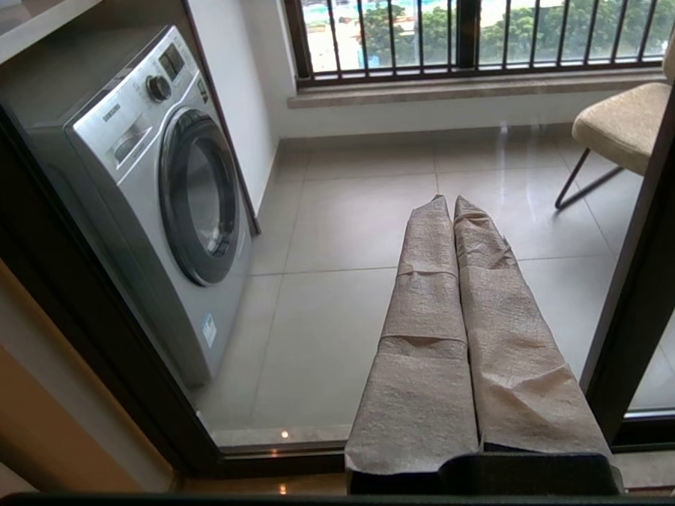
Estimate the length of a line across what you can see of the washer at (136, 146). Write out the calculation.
Real size: about 84.9 cm
Opposite edges: (75, 33), (232, 325)
Size in pixels = sqrt((232 - 75)^2 + (325 - 33)^2) = 332 px
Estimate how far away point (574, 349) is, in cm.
140.8
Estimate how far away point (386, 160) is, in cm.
209.1
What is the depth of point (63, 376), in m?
0.81
